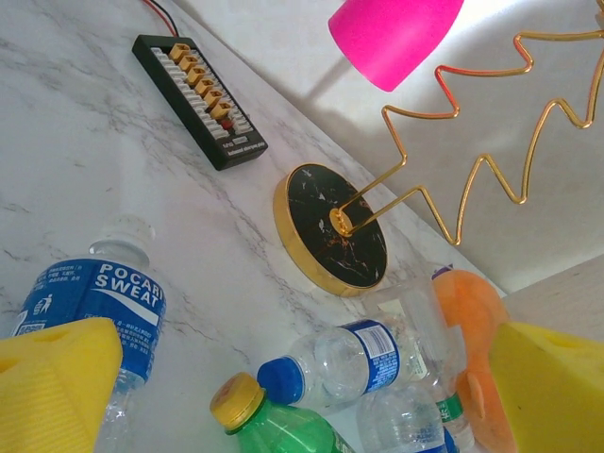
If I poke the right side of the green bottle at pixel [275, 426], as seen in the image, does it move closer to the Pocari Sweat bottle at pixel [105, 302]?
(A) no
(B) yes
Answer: B
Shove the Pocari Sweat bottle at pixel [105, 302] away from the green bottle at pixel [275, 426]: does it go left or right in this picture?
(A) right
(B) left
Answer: B
